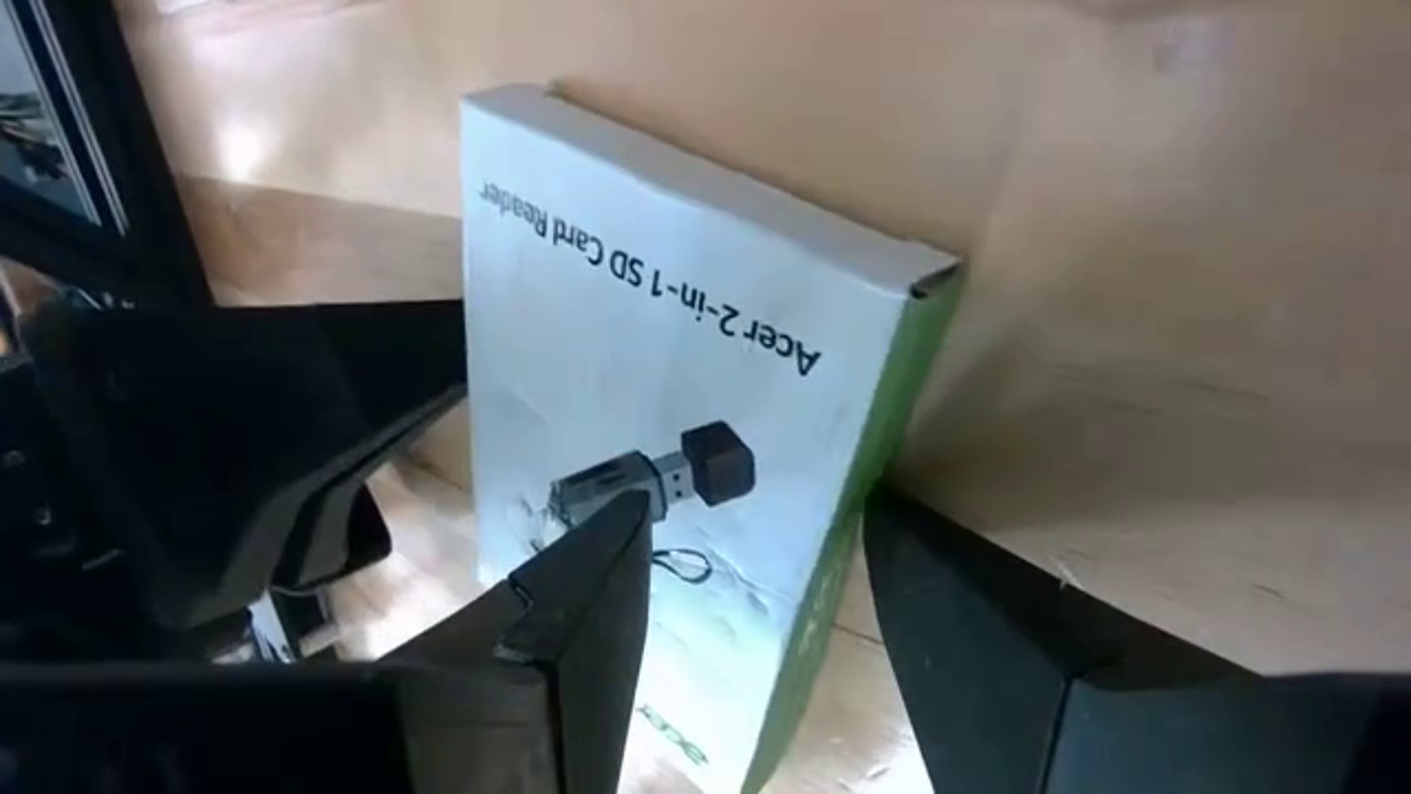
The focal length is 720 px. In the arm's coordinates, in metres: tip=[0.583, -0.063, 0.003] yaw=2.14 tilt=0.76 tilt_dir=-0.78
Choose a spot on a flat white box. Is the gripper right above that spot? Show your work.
Flat white box: pixel (660, 378)
Spot straight below the gripper: (776, 527)
Gap right in the picture: about -0.012 m
Gap up in the picture: about 0.026 m
Picture right, in the arm's axes = (cos(yaw), sin(yaw)) = (cos(2.14), sin(2.14)) = (-0.539, 0.842)
Picture up, in the arm's axes = (-sin(yaw), cos(yaw)) = (-0.842, -0.539)
Move = gap right * picture right + gap up * picture up = -0.012 * (-0.539, 0.842) + 0.026 * (-0.842, -0.539) = (-0.015, -0.024) m
Goal = tip + move = (0.583, -0.063) + (-0.015, -0.024) = (0.568, -0.087) m
Distance to move = sqrt((-0.015)^2 + (-0.024)^2) = 0.028 m
Lined up (within 0.02 m)? 0.028 >= 0.02, so no
